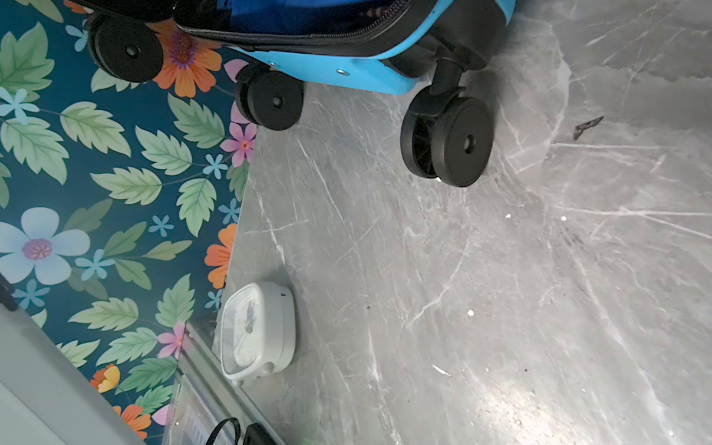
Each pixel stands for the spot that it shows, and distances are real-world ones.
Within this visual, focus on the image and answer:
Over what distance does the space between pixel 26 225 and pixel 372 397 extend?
0.429m

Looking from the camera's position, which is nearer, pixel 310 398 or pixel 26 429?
pixel 26 429

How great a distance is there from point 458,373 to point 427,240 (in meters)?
0.102

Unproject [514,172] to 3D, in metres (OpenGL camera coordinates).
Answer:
(0.115, 0.033, -0.271)

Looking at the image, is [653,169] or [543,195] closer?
[653,169]

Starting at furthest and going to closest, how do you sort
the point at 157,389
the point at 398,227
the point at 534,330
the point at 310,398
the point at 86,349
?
the point at 157,389 → the point at 86,349 → the point at 310,398 → the point at 398,227 → the point at 534,330

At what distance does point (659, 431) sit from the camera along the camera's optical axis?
0.191 metres

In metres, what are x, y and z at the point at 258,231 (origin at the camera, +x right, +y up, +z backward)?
(-0.114, -0.012, -0.522)

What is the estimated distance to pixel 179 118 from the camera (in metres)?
0.568

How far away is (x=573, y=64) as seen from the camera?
0.248 m

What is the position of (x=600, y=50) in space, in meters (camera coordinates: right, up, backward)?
(0.155, 0.102, -0.235)

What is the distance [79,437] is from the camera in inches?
10.82

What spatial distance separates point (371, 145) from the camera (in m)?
0.383

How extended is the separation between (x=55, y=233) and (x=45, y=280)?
5.5cm

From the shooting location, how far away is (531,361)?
249mm

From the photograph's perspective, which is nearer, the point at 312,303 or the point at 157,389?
the point at 312,303

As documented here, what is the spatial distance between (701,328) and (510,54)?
207mm

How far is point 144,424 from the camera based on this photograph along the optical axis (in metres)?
0.654

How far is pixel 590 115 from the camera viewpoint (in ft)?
0.775

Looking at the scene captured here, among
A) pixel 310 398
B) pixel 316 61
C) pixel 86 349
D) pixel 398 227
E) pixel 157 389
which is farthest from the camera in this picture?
pixel 157 389

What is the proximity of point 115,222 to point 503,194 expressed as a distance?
0.492 metres

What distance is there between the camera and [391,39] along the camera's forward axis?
216mm

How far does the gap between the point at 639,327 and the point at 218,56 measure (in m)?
0.562
